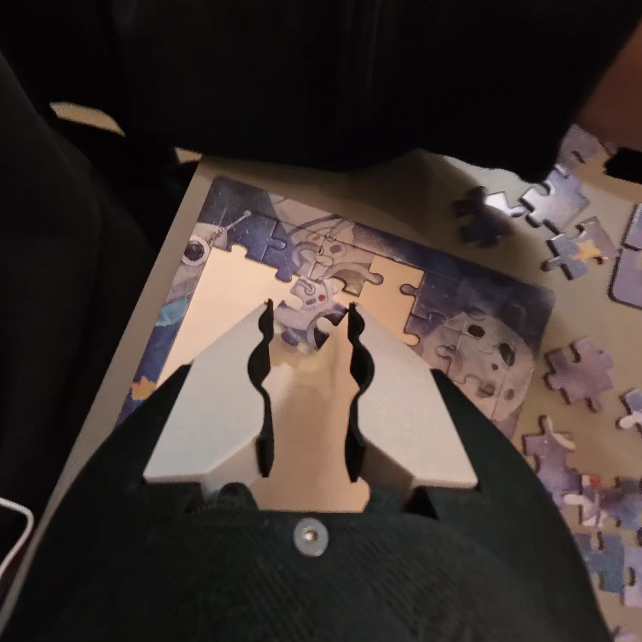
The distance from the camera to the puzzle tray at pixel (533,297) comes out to 17.8 cm.
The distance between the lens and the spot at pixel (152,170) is 27.2 cm.
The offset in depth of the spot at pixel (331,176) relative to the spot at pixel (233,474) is 12.1 cm.
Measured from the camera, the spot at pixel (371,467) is 7.1 cm away.
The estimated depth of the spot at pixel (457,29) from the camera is 10.2 cm.
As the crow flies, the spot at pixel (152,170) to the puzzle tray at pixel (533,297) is 31.9 cm.
